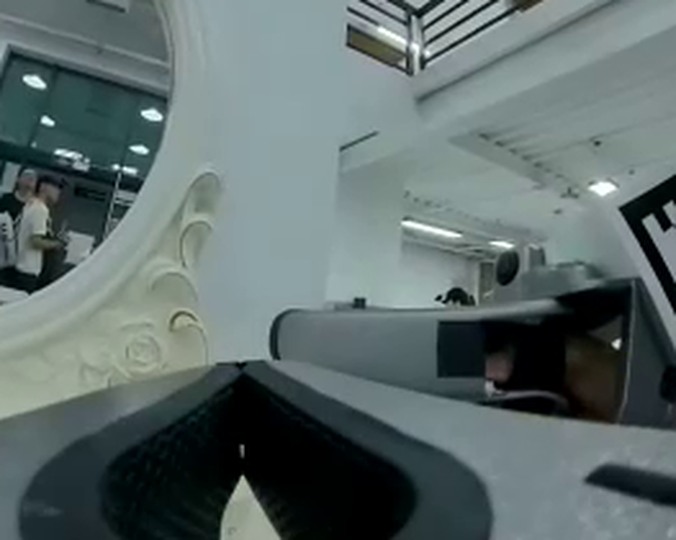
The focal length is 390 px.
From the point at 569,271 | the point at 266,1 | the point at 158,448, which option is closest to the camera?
the point at 158,448

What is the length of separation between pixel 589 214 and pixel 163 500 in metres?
5.616

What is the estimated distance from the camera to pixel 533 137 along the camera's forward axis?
3.583 m

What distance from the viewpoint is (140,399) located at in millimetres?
84

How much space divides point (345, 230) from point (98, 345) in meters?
3.845

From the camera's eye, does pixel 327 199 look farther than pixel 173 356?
Yes

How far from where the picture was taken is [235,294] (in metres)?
0.493

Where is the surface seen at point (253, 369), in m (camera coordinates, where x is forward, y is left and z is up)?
(0.108, 0.022, -0.028)

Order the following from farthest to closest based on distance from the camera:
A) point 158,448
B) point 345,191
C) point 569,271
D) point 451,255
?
point 451,255
point 345,191
point 569,271
point 158,448

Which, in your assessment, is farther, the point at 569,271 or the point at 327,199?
the point at 327,199

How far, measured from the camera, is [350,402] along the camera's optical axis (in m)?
0.094

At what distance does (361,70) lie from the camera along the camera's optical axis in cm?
272.4

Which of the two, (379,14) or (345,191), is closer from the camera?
(379,14)

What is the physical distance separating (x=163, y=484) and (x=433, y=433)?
0.055 m

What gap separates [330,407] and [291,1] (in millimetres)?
677

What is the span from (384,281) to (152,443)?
444.5 centimetres

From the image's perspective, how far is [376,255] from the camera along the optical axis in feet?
14.519

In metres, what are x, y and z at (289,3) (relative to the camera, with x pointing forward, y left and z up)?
(0.556, 0.063, 0.445)

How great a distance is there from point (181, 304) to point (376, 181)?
13.840 ft

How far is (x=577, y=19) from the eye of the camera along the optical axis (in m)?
1.864

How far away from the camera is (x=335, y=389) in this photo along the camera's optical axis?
103 millimetres

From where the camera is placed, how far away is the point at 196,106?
43.6cm

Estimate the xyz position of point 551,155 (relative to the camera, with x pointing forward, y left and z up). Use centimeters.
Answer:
(394.4, -229.3, 109.2)
